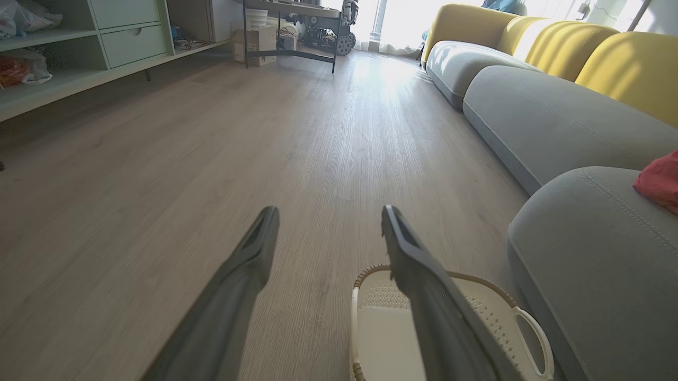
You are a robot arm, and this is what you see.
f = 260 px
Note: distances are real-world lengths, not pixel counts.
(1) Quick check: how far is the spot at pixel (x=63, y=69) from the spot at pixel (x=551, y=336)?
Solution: Around 1945 mm.
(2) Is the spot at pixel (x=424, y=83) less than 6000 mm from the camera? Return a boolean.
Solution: True
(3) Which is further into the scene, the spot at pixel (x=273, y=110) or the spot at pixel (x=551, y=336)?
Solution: The spot at pixel (x=273, y=110).
